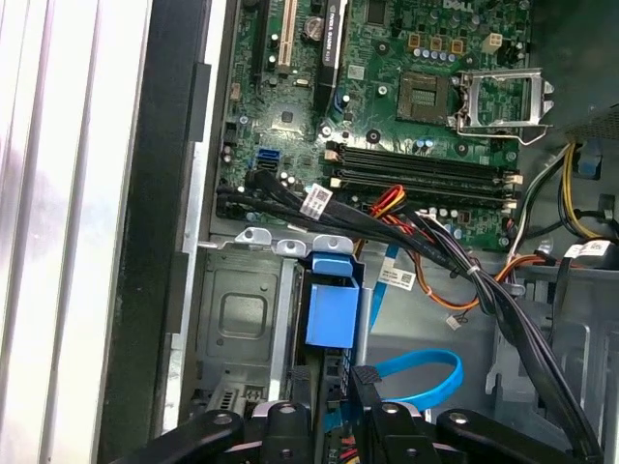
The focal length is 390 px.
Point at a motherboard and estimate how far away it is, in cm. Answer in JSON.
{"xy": [353, 92], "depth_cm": 31.2}
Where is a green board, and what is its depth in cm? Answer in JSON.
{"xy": [379, 55], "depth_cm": 31.5}
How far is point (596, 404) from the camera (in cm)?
21.9
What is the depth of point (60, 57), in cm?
31.3
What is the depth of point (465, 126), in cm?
31.1
